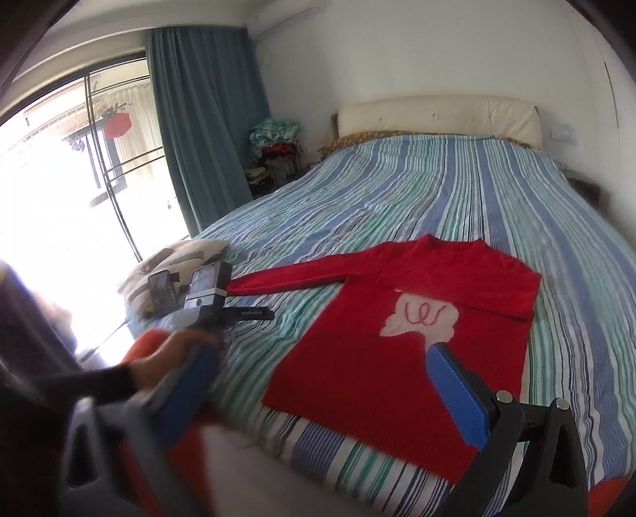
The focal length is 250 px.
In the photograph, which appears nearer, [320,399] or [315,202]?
[320,399]

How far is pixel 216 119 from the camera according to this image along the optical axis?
63.83 inches

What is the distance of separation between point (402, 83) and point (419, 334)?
6.352ft

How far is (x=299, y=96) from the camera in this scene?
1.90 metres

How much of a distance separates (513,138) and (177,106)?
2467mm

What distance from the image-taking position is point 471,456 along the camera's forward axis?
0.530 feet

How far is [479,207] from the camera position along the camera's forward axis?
67.1cm

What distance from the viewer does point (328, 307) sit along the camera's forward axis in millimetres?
429

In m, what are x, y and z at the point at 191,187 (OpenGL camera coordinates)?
(-1.038, 0.678, -1.649)

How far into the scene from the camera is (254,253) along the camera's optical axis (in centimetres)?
72.4

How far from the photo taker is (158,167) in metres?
1.59

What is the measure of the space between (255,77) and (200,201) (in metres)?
1.50

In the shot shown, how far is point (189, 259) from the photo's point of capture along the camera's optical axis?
2.233 ft

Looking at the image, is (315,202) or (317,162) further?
(317,162)

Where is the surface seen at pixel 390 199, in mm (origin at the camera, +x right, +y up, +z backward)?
(261, 292, -914)

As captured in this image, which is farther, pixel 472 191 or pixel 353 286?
pixel 472 191

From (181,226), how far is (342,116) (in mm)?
1635

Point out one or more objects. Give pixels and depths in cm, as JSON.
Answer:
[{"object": "phone", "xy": [161, 292], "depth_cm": 57.6}, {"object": "small red sweater", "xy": [397, 342], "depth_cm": 32.7}, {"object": "teal curtain", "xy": [198, 127], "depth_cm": 153.0}, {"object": "striped bed", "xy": [457, 191], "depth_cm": 88.7}, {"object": "cream headboard", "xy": [437, 115], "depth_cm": 129.5}]
